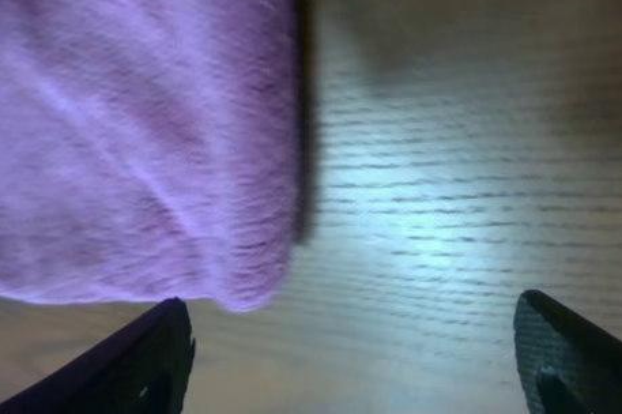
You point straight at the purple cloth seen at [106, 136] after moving 9.0 cm left and 1.2 cm up.
